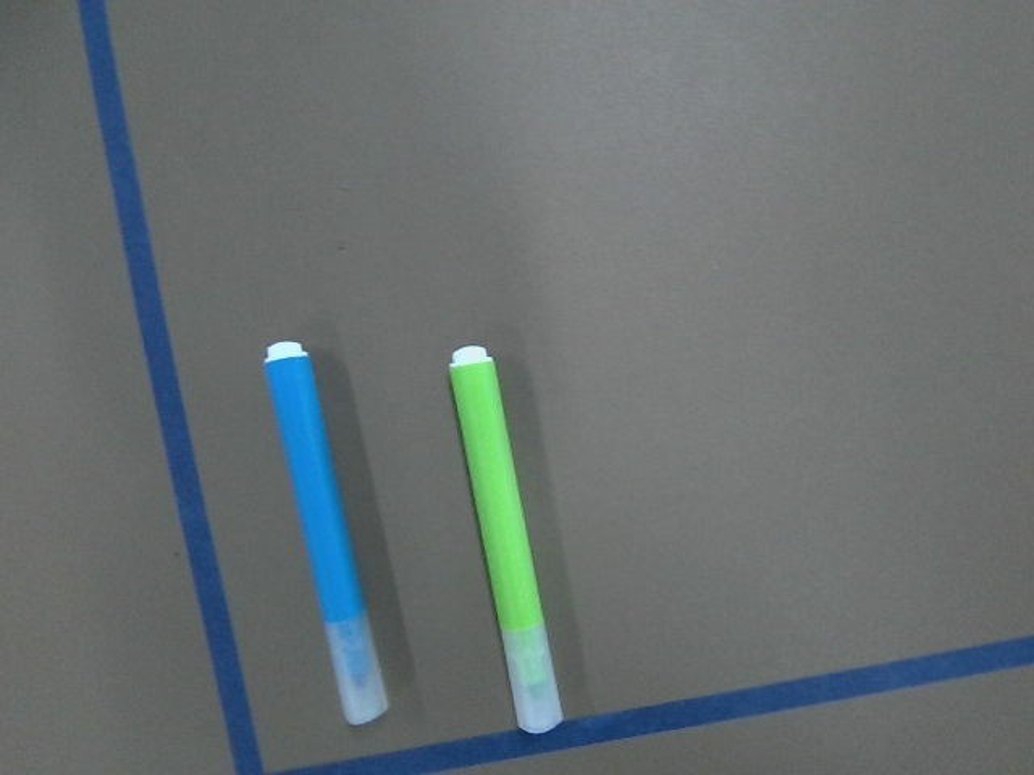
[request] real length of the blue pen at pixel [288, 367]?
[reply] The actual length of the blue pen at pixel [288, 367] is close to 134 mm.
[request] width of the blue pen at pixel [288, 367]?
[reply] From the image, the width of the blue pen at pixel [288, 367] is estimated at 14 mm.
